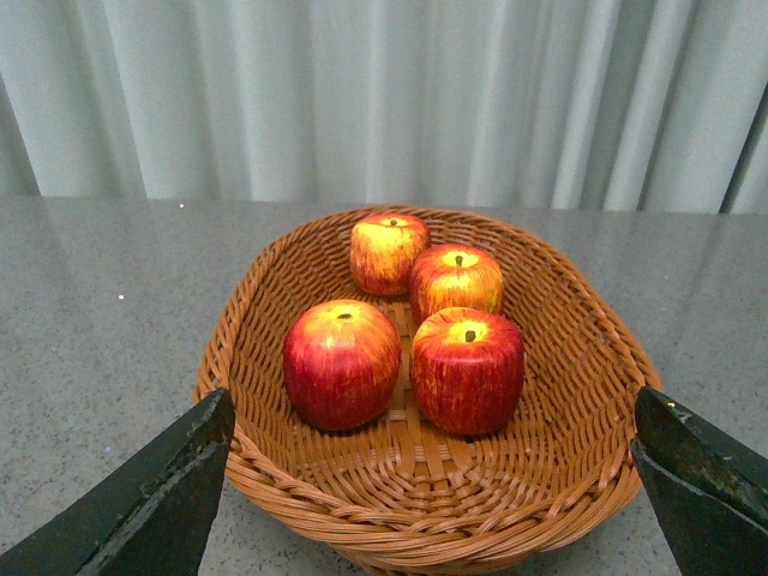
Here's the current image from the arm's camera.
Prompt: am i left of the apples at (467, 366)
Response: Yes.

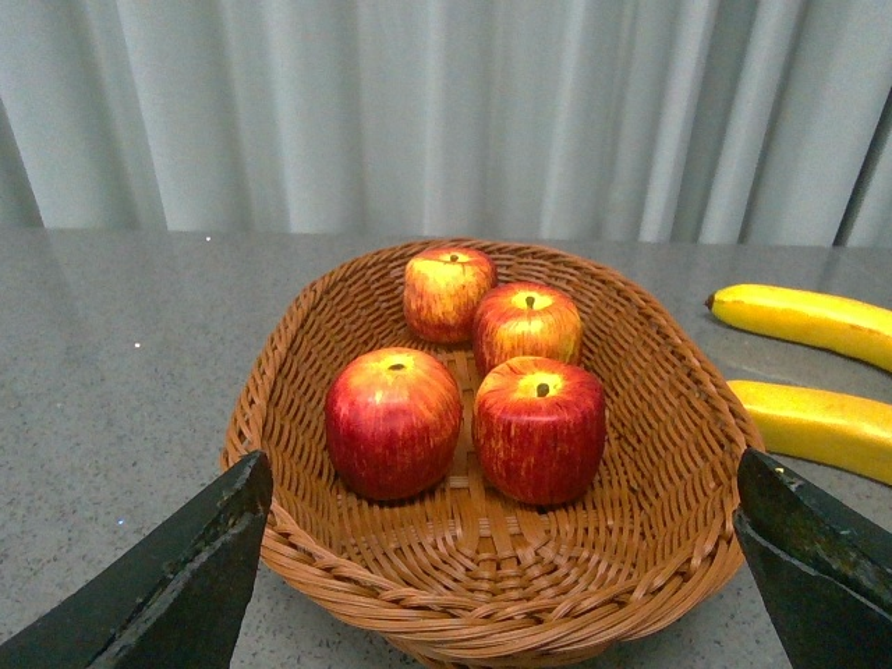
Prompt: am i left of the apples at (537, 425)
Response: Yes.

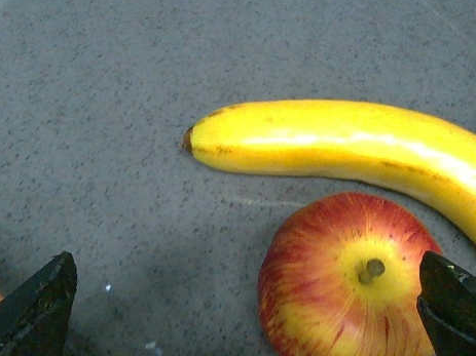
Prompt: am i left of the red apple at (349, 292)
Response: Yes.

